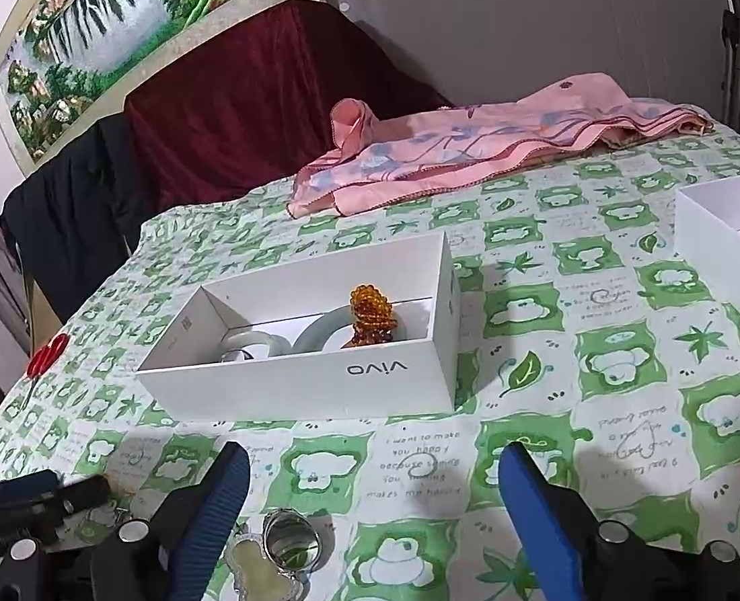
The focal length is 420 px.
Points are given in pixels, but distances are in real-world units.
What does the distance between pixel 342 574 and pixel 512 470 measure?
8.0cm

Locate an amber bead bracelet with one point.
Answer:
[371,314]

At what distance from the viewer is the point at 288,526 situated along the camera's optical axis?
156mm

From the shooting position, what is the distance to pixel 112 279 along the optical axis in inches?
23.99

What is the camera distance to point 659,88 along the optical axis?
1.838 ft

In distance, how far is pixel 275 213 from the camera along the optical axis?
20.16 inches

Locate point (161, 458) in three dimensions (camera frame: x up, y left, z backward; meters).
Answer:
(-0.093, 0.129, -0.217)

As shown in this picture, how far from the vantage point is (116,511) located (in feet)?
0.621

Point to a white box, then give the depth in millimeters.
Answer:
(303,368), 184 millimeters

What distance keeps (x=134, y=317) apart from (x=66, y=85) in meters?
0.929

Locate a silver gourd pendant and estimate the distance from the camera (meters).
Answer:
(276, 567), 0.139 meters

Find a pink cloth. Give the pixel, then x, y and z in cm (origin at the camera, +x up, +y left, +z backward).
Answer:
(485, 140), at (18.0, -12.6, -42.3)

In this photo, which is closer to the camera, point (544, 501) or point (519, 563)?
point (544, 501)

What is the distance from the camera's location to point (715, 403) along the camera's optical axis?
127 millimetres

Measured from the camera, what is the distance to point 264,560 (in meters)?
0.144

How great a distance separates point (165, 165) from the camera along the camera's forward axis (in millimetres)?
690

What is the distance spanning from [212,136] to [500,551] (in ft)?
2.347

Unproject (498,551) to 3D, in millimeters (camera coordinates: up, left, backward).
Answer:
(-87, -45, -120)

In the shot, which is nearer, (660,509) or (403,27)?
(660,509)

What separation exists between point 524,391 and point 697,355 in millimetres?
91

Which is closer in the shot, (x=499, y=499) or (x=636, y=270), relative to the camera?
(x=499, y=499)
